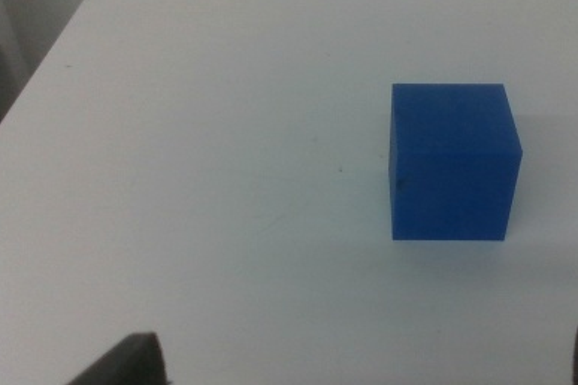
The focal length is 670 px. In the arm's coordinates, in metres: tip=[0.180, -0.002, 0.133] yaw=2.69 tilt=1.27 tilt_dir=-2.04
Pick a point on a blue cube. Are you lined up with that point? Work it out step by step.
Blue cube: pixel (453, 160)
Going straight down, the gripper lands: below the picture
Error right in the picture ≈ 0.035 m
Error up in the picture ≈ 0.134 m
Picture right, in the arm's axes = (cos(yaw), sin(yaw)) = (cos(2.69), sin(2.69)) = (-0.900, 0.436)
Picture up, in the arm's axes = (-sin(yaw), cos(yaw)) = (-0.436, -0.900)
Move = error right × picture right + error up × picture up = 0.035 × (-0.900, 0.436) + 0.134 × (-0.436, -0.900) = (-0.090, -0.105) m
New position = tip + move = (0.180, -0.002) + (-0.090, -0.105) = (0.090, -0.107) m
Distance to move = √((-0.090)² + (-0.105)²) = 0.138 m
Lined up (within 0.02 m)? 0.138 ≥ 0.02, so no
